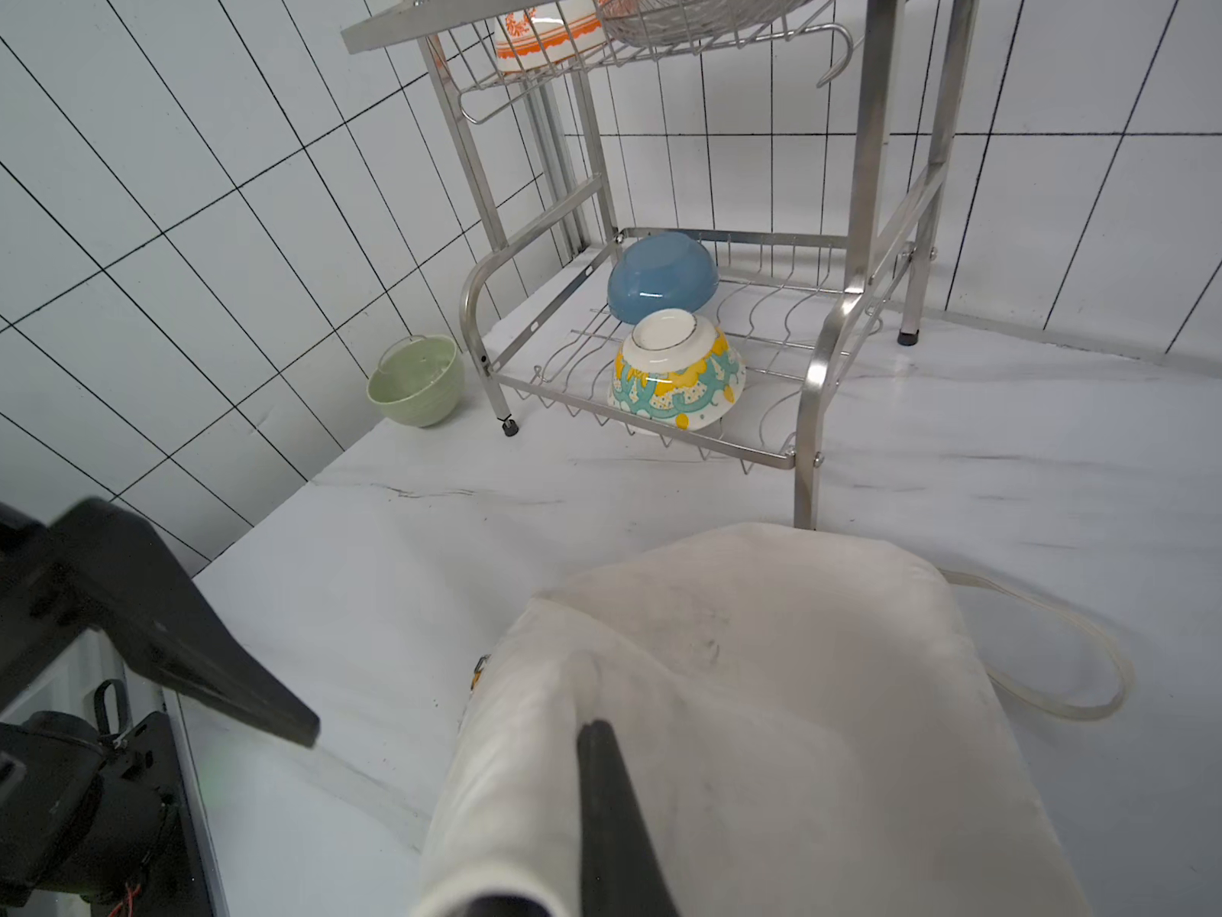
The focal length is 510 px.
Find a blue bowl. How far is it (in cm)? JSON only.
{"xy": [664, 275], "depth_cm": 48.9}
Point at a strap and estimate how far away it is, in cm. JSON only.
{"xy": [1036, 698], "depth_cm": 27.8}
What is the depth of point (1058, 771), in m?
0.26
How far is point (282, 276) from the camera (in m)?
0.58
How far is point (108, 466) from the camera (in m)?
0.53
